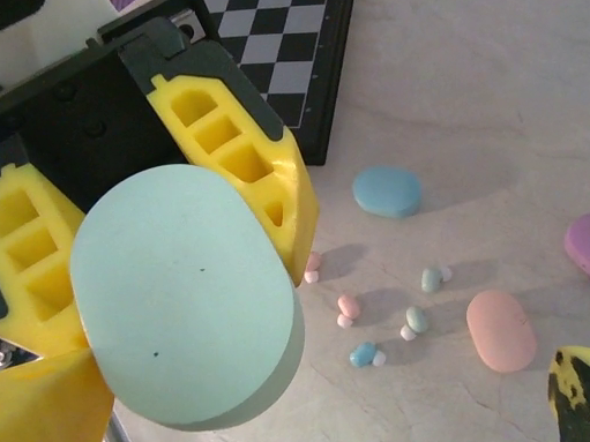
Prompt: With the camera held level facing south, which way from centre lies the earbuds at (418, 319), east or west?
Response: west

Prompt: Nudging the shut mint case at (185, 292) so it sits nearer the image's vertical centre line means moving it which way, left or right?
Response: right

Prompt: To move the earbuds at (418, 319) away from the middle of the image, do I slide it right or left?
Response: right

